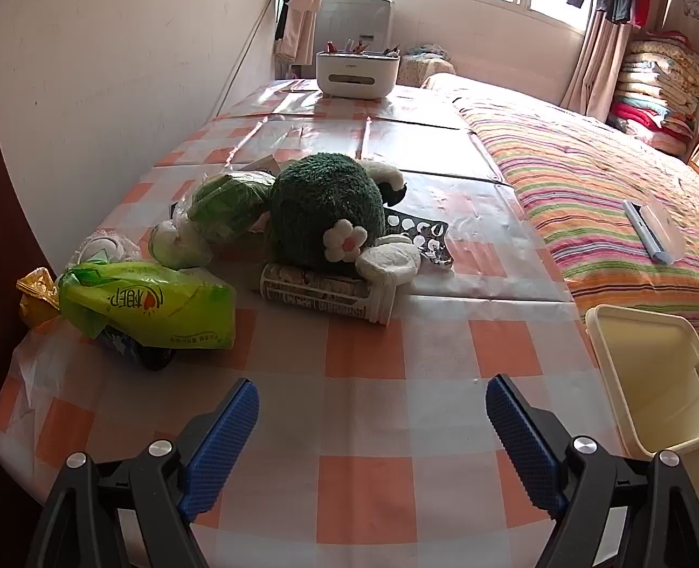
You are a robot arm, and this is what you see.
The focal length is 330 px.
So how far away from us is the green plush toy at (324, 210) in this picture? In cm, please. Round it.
22 cm
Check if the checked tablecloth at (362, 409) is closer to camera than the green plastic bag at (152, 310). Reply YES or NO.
NO
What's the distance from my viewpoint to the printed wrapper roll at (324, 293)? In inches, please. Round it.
10 in
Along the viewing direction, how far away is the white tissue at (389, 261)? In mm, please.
234 mm
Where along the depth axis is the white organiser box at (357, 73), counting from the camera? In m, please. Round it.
0.68 m
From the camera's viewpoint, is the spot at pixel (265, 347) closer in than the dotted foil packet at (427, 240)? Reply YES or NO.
YES
